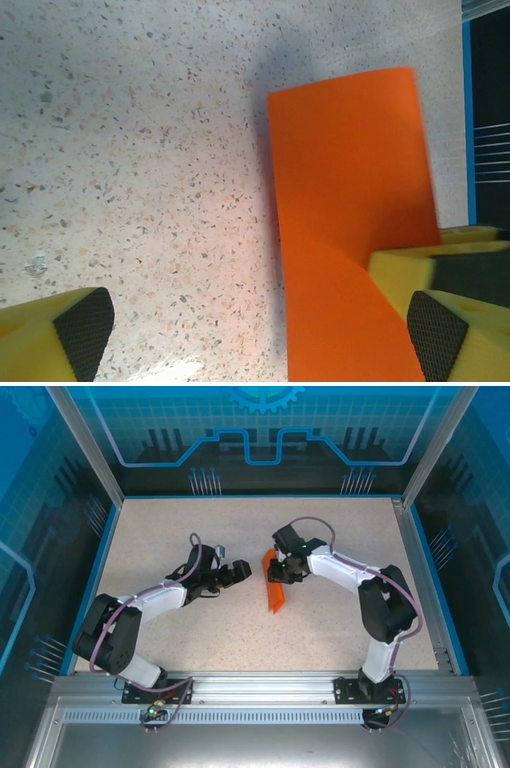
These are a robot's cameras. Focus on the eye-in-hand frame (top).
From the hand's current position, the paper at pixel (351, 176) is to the right.
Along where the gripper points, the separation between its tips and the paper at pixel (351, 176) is 0.09 metres.
